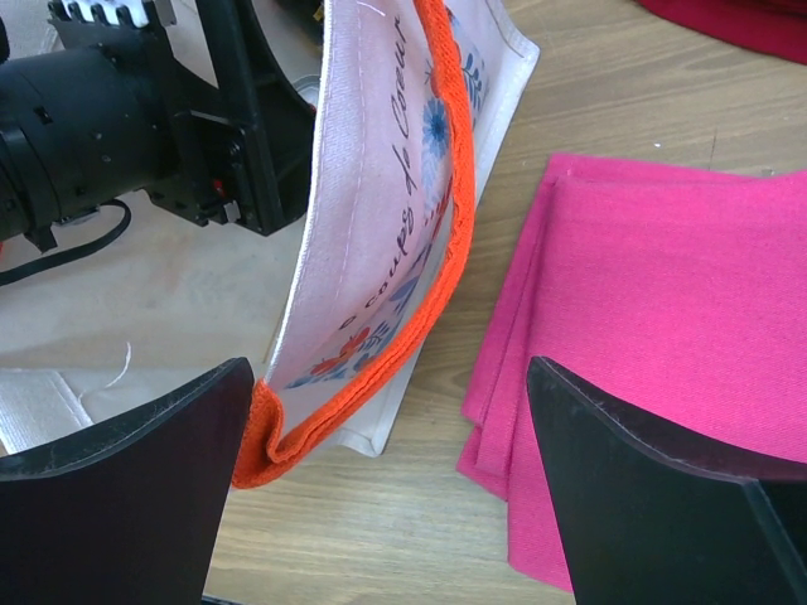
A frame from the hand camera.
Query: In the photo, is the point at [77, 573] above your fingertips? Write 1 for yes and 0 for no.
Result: 0
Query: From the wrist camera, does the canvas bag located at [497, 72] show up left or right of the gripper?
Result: Right
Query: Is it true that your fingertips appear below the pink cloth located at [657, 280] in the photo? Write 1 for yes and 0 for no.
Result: 1
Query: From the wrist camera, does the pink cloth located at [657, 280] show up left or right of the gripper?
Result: Right
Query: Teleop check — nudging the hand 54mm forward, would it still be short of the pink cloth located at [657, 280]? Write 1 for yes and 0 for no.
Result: 1
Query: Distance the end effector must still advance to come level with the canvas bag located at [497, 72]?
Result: 11.3in
